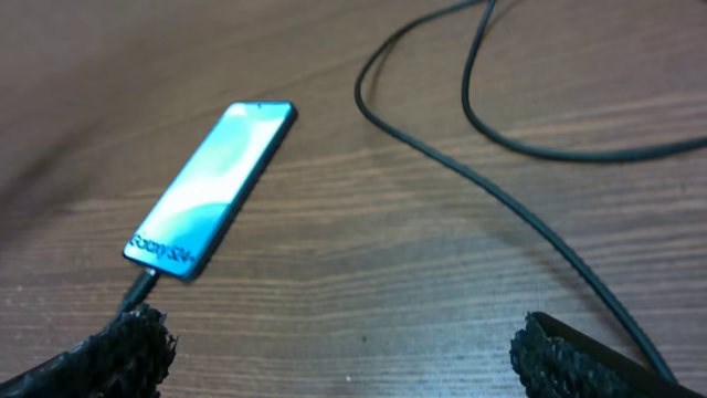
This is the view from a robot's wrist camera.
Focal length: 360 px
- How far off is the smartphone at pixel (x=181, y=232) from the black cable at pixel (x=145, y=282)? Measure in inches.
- I get 1.5 inches.
